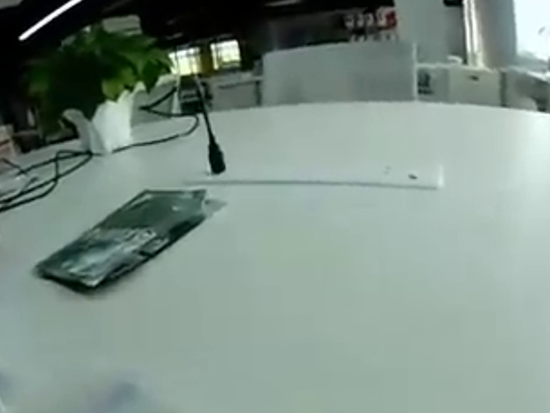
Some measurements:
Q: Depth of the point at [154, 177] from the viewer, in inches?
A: 20.3
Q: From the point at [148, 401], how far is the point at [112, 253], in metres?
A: 0.164
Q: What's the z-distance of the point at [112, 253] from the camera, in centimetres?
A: 29.3
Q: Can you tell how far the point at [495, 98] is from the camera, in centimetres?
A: 225.8
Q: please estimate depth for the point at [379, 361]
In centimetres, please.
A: 16.0
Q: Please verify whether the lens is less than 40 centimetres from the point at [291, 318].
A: yes
